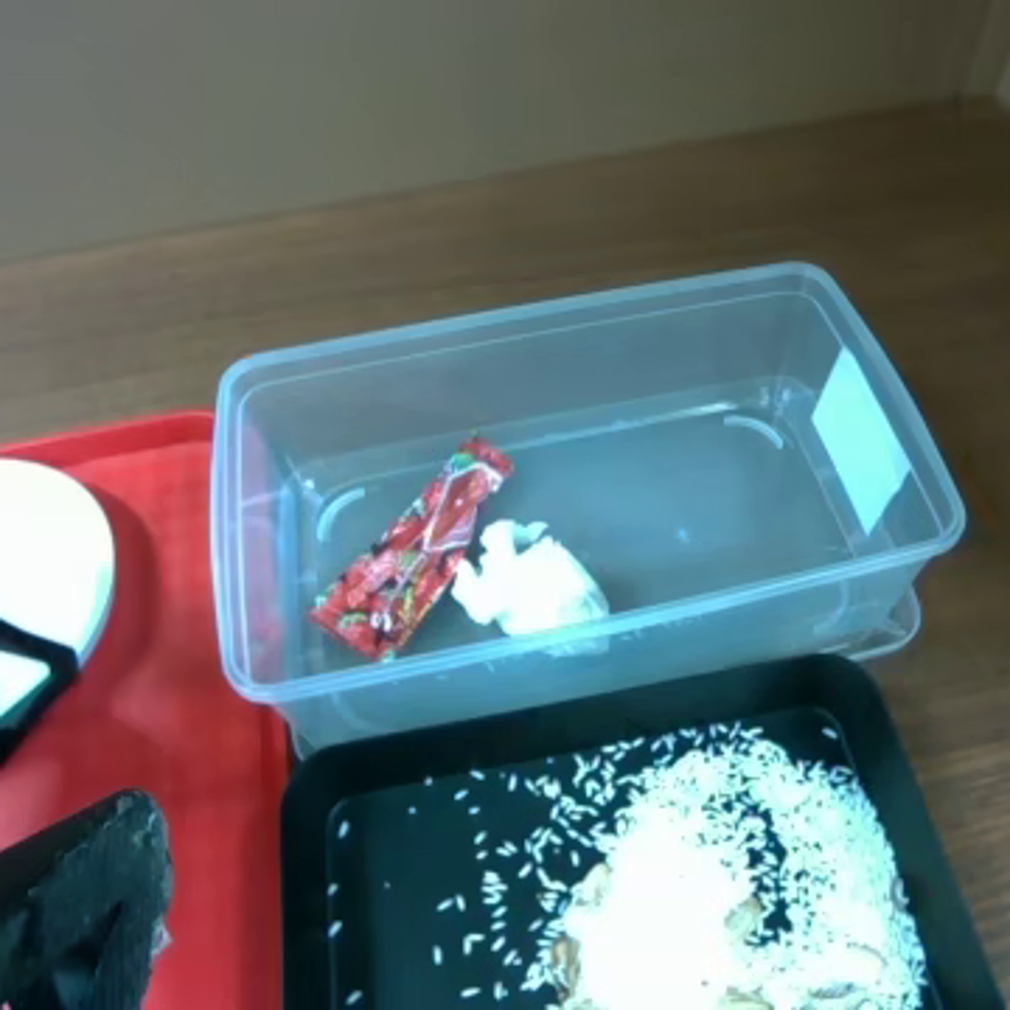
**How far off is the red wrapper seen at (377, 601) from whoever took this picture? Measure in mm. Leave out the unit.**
458

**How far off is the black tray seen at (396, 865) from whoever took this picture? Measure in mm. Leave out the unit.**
402

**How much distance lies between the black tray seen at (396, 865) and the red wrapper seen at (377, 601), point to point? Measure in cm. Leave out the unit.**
12.6

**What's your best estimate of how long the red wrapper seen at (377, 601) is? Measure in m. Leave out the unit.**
0.128

